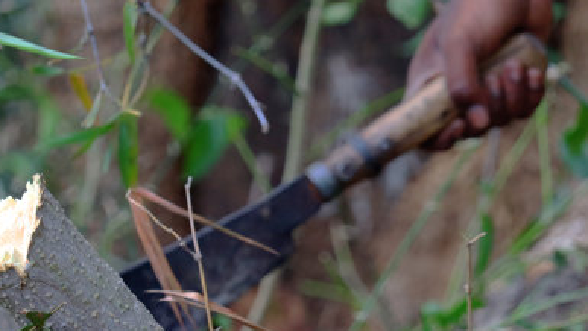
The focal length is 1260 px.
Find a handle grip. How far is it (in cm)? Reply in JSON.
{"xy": [407, 125], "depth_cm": 96.0}
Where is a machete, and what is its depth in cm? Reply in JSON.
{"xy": [262, 230], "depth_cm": 92.8}
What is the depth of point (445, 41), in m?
0.968
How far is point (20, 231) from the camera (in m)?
0.650
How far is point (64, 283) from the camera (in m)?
0.657
